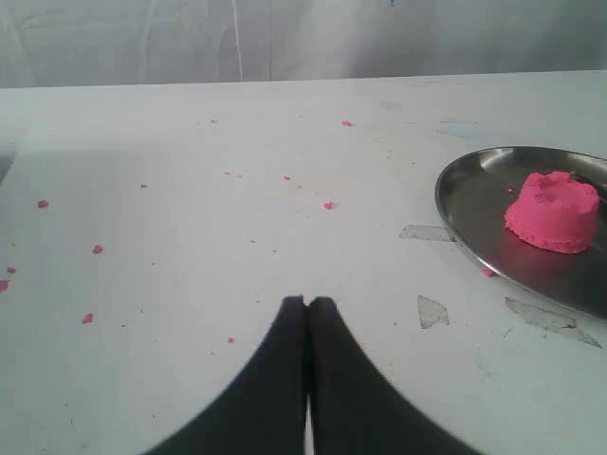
farther from lens, the spot at pixel 416,362 or the spot at pixel 106,209 = spot at pixel 106,209
the spot at pixel 106,209 to the spot at pixel 310,227 straight line (cm) = 19
the spot at pixel 81,183–the spot at pixel 130,87 distance (cm) = 27
direct distance the spot at pixel 416,362–the spot at pixel 282,163 (cm) = 27
